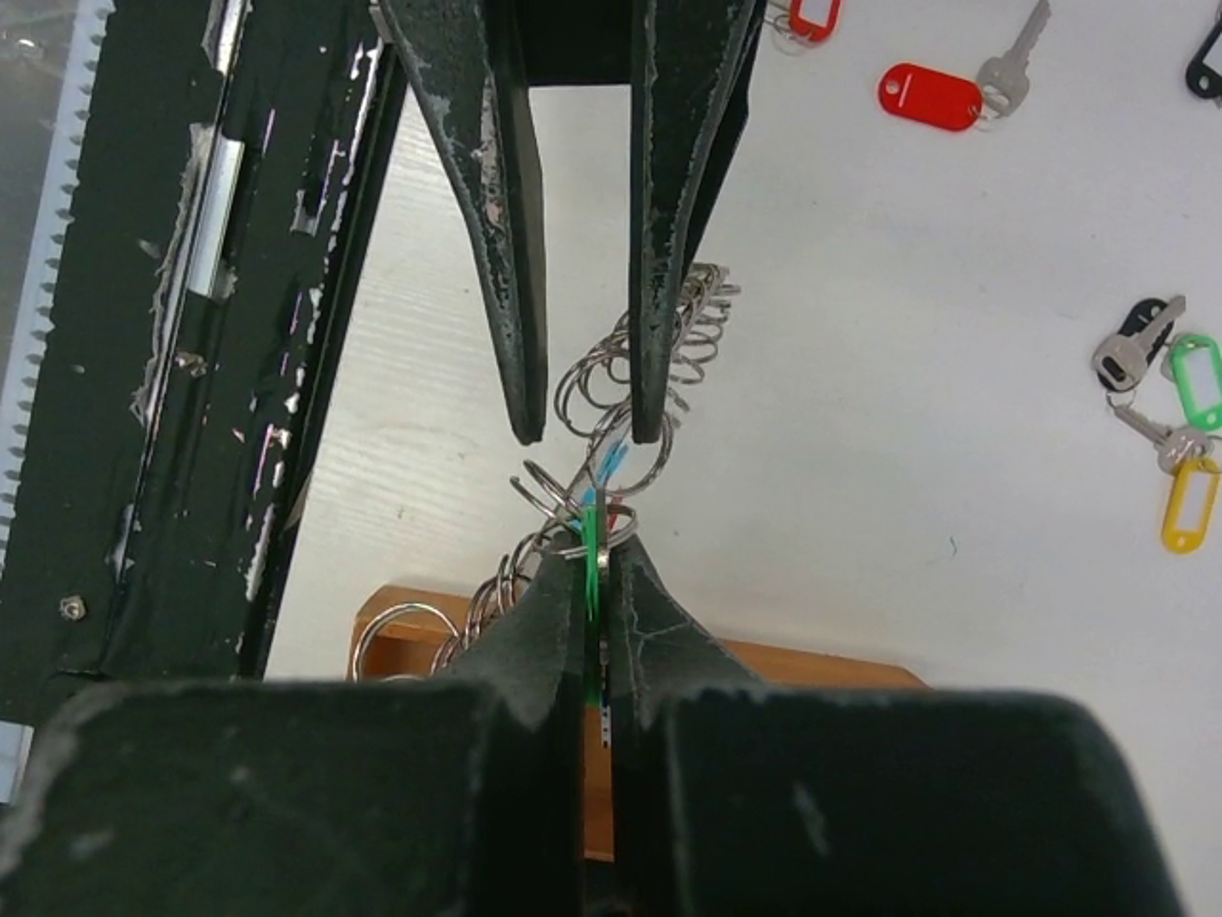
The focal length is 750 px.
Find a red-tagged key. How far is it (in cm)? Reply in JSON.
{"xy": [919, 94], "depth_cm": 33.7}
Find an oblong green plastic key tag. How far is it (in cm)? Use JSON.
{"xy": [1194, 358], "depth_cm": 35.8}
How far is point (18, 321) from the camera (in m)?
0.329
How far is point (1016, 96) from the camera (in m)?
0.342
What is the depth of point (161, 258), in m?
0.328
